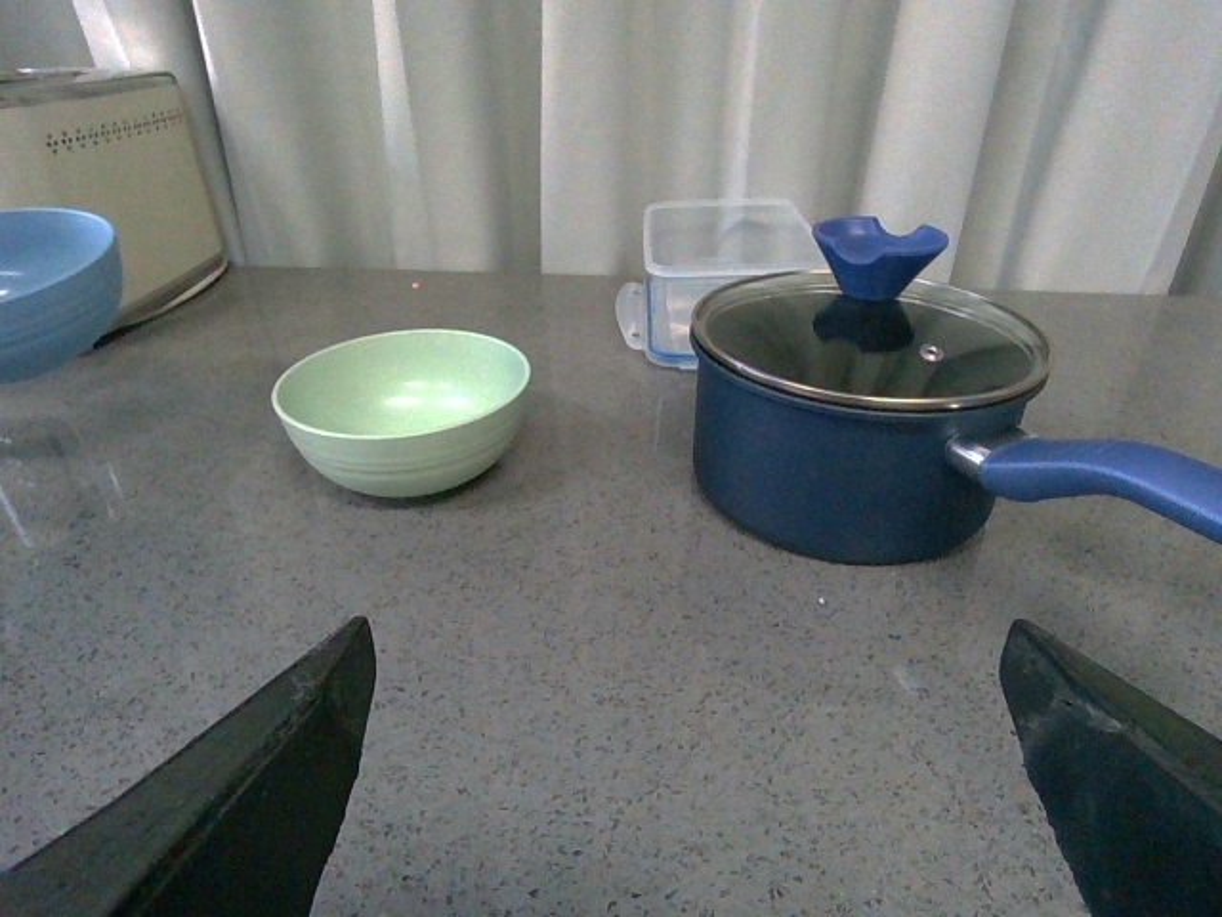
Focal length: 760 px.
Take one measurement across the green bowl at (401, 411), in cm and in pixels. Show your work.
True size ≈ 12.7 cm
Edge pixels: (277, 412), (524, 412)
Size in the image = 524 - 277 = 247 px
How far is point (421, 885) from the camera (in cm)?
23.1
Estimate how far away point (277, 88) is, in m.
0.691
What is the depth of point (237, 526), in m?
0.391
